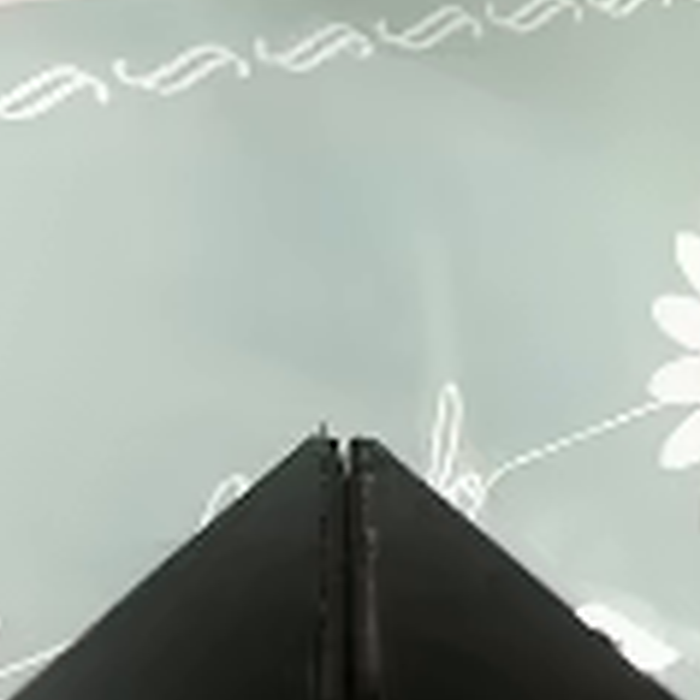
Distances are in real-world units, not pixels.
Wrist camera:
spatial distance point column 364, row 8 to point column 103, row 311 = 0.097 metres
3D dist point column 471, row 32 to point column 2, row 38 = 0.122 metres
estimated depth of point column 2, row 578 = 0.292 metres
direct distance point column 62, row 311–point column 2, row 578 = 0.055 metres
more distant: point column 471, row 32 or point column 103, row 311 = point column 471, row 32
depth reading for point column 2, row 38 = 0.283 metres
